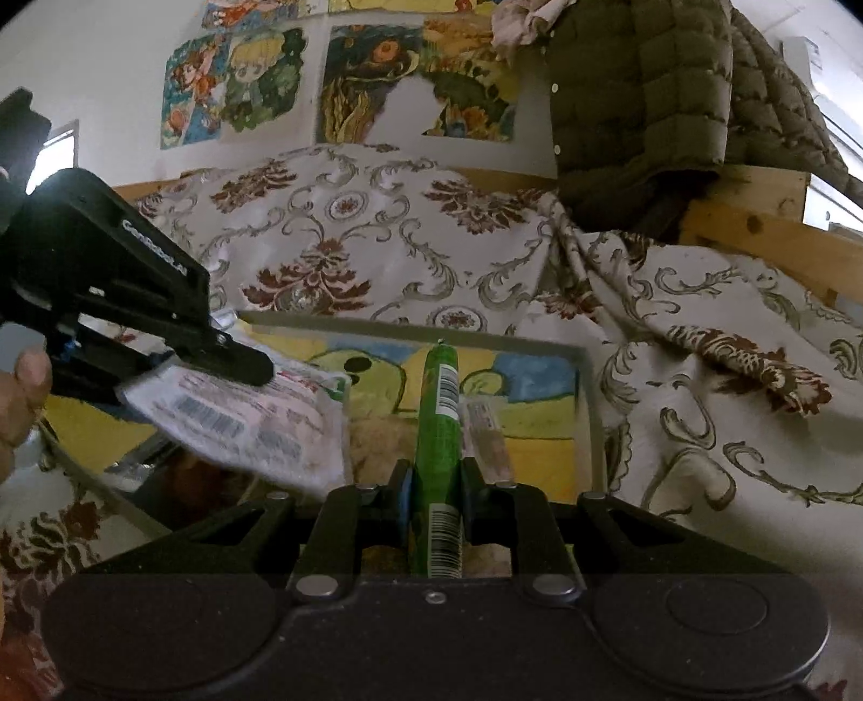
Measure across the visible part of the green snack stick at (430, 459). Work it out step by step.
Physical span ≈ 1.4 cm
Endpoints: (416, 459), (458, 459)
Apparent span = 458 − 416 = 42 px
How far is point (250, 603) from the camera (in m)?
0.047
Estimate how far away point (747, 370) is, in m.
0.211
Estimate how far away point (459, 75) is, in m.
0.851
